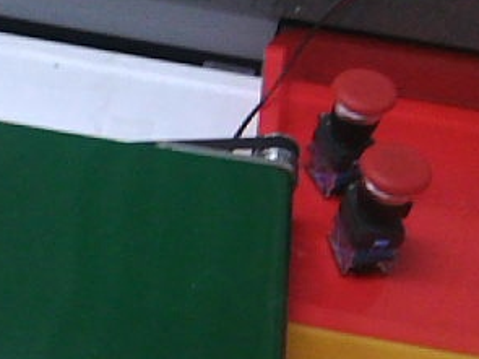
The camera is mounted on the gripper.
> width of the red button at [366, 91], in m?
roughly 0.036 metres
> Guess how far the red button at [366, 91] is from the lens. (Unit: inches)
Estimated at 18.5 inches.
